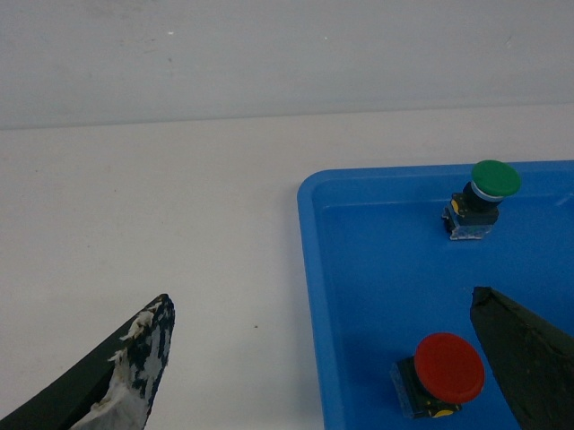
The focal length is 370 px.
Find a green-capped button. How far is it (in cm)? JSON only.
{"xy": [495, 178], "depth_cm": 28.8}
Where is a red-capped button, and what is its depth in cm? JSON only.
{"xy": [449, 367], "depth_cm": 19.9}
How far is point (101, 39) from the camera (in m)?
0.40
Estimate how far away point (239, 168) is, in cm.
39.3
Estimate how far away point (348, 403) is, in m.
0.25
